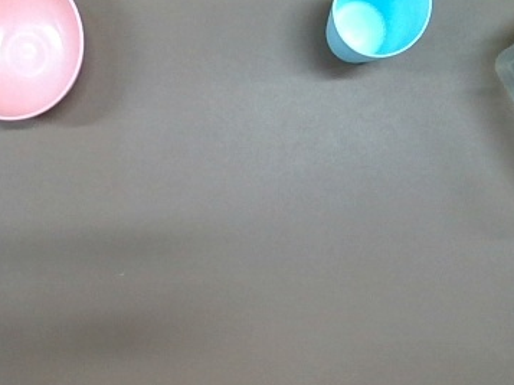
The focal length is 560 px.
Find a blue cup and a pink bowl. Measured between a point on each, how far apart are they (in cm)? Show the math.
Blue cup: at (380, 5), depth: about 49.2 cm
Pink bowl: at (6, 26), depth: about 51.3 cm
Gap across the image: about 34.0 cm
Depth gap = 51.3 - 49.2 = 2.1 cm
Straight-line distance = sqrt(gap across the image^2 + depth gap^2) = sqrt(34.0^2 + 2.1^2) = 34.1 cm
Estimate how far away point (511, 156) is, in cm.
52.3
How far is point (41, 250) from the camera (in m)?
0.562
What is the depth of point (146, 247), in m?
0.556
